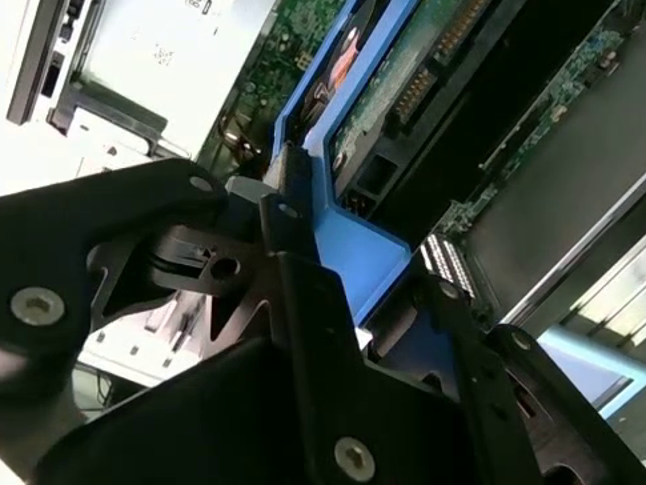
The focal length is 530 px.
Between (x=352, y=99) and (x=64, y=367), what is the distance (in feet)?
0.371

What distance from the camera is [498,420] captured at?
86 millimetres

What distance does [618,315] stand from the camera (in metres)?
0.581

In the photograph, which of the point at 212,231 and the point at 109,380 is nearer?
the point at 212,231

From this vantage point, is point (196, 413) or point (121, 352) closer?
point (196, 413)

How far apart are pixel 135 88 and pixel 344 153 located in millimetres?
190

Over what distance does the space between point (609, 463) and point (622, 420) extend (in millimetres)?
2160

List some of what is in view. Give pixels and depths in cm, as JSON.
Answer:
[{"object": "disk", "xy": [437, 43], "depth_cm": 11.6}]

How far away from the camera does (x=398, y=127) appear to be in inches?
4.89

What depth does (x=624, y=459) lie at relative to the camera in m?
0.098

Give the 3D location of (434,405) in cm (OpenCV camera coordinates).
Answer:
(1.8, 2.7, 8.8)

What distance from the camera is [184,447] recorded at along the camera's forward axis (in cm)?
6.3

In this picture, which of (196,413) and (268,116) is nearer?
(196,413)

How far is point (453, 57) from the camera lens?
116mm

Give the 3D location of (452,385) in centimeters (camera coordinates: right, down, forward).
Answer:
(2.3, 2.6, 9.5)

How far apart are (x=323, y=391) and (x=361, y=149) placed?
0.243ft

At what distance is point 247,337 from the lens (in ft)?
0.310

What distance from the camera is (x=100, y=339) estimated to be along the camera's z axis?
586 millimetres
